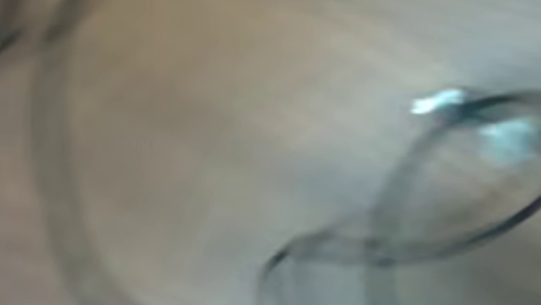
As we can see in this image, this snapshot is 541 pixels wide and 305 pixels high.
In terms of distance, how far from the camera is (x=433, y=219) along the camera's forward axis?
312 mm

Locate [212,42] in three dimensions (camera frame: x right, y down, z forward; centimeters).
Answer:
(-2.8, -5.6, 34.5)

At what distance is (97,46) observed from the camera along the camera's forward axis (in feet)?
1.203

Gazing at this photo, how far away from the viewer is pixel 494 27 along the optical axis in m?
0.298

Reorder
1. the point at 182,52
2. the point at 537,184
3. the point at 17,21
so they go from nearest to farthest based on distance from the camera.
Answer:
the point at 537,184
the point at 182,52
the point at 17,21

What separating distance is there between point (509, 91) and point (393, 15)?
0.065 m

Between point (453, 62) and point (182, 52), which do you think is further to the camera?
point (182, 52)

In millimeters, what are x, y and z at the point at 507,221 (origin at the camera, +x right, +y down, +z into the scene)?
(110, 32, 301)

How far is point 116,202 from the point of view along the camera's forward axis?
1.207ft

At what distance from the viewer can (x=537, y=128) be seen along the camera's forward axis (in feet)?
0.964

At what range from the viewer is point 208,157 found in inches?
13.74

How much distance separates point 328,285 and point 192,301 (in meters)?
0.074

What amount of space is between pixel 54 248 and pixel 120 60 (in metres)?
0.109

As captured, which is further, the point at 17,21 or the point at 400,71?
the point at 17,21

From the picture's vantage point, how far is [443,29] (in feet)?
1.003

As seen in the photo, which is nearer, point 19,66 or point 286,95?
point 286,95

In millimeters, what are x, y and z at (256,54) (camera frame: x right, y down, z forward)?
(-6, -49, 337)

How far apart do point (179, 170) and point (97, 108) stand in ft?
0.187

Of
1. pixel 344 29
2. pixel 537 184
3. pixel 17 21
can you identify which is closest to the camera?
pixel 537 184

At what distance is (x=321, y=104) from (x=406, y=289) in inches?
3.88

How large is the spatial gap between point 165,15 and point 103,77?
48mm

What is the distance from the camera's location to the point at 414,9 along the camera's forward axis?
12.19 inches

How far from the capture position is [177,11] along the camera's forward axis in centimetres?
35.0
